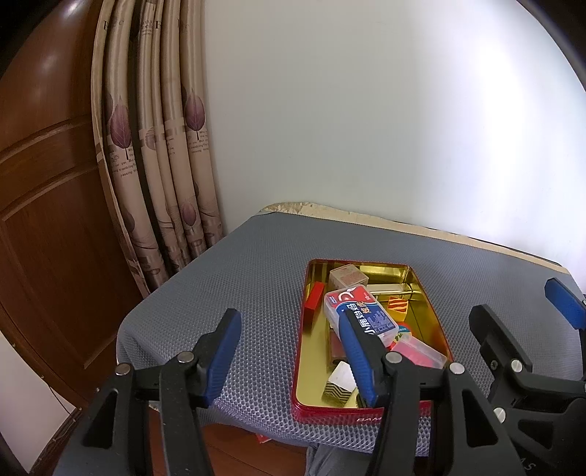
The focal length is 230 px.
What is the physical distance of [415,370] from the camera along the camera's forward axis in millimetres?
64

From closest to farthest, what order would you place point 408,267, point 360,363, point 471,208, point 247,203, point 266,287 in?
point 360,363, point 408,267, point 266,287, point 471,208, point 247,203

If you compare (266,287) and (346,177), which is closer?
(266,287)

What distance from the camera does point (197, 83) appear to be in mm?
574

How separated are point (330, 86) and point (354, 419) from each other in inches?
27.62

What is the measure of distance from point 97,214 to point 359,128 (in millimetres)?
830

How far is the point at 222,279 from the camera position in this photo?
0.40m

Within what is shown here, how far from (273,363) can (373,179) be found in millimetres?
546

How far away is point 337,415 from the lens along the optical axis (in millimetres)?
156

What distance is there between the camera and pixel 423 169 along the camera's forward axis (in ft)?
1.67

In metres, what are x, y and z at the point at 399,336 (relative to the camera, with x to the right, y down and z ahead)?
(0.131, 0.100, 0.230)

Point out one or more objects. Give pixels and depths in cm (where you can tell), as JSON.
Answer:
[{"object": "plain white wall", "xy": [367, 128], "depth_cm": 52.1}, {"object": "panelled wooden door", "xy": [47, 205]}]

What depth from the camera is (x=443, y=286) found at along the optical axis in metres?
0.35

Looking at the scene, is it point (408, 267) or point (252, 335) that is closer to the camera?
point (252, 335)

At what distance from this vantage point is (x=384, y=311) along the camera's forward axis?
24.3 cm

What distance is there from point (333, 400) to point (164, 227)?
69.6cm

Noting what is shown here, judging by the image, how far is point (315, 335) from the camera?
285mm

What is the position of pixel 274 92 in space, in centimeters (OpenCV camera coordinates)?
(-4.5, -48.3, 55.9)
